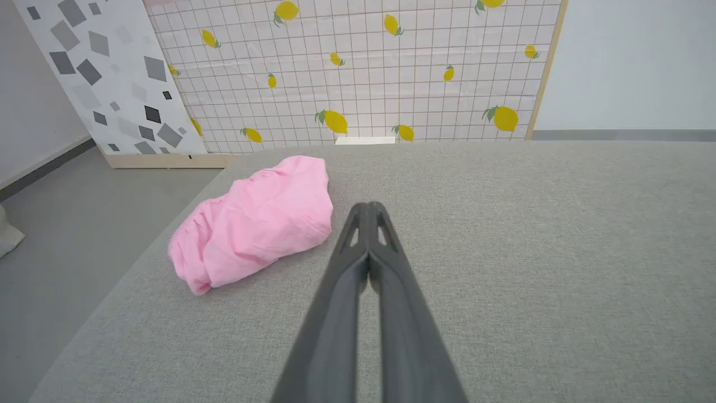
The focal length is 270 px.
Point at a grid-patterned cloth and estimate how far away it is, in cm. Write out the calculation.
Location: (389, 90)
Edge pixels: (175, 76), (541, 76)
Size in pixels = 541 - 175 = 366 px
Physical size: about 123.0 cm
Depth = focal length * physical size / size in pixels = 270 * 123.0 / 366 = 90.7 cm
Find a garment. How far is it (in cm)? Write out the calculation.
Location: (259, 224)
Edge pixels: (171, 259), (327, 190)
Size in pixels = sqrt((327 - 171)^2 + (259 - 190)^2) = 171 px
Physical size: about 15.4 cm
Depth = focal length * physical size / size in pixels = 270 * 15.4 / 171 = 24.3 cm
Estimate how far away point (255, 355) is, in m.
0.217
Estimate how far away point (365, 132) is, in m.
1.005
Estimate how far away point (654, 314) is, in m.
0.206
